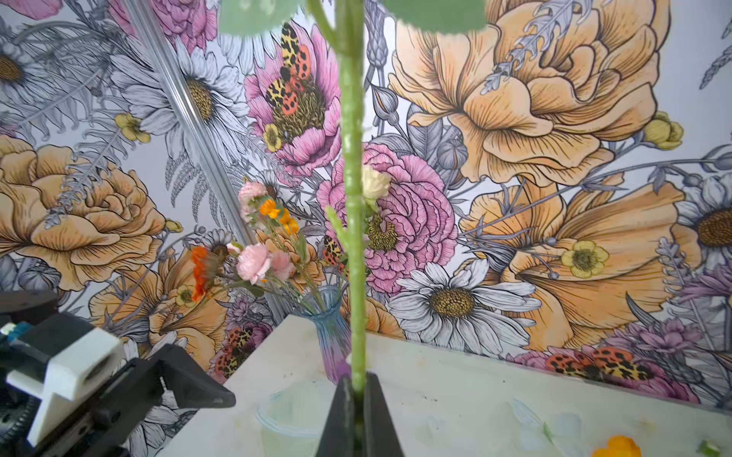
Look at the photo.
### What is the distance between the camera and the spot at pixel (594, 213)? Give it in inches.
roughly 15.3 in

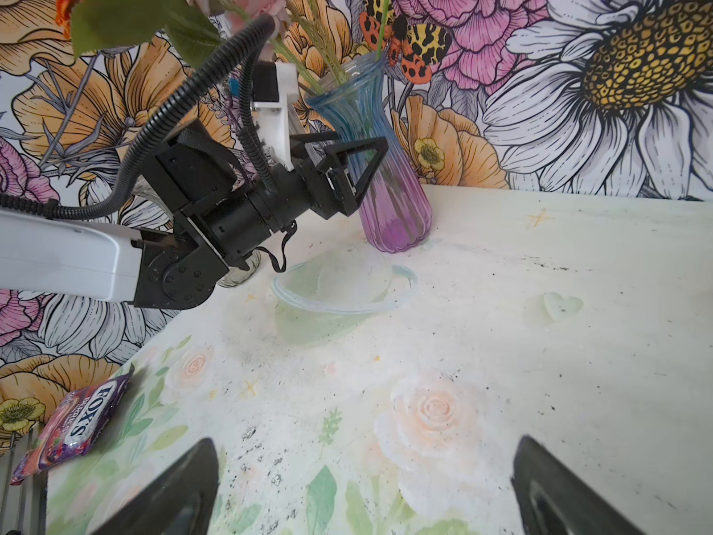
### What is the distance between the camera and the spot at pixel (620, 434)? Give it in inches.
roughly 8.1 in

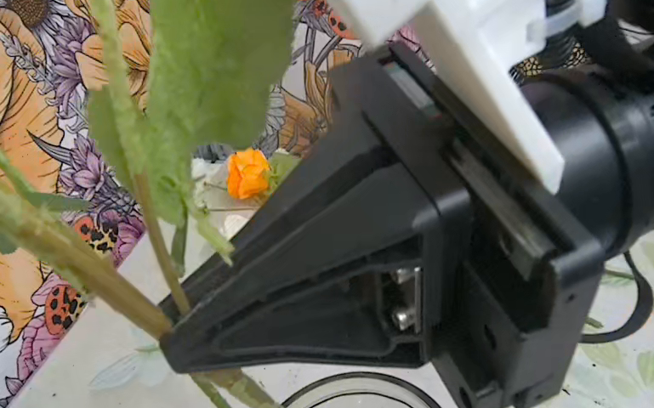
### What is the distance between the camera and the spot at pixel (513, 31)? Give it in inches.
roughly 4.9 in

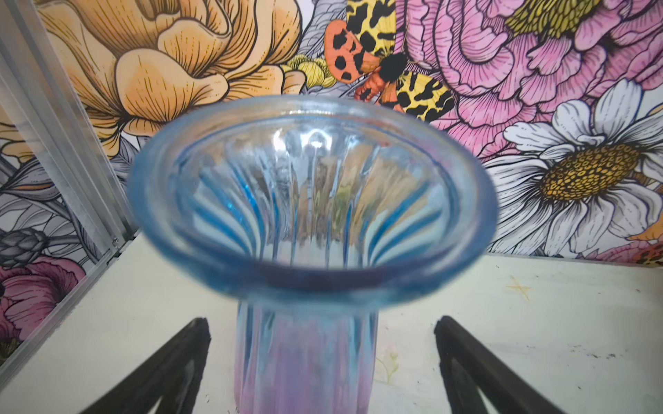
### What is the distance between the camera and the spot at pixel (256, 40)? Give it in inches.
roughly 9.1 in

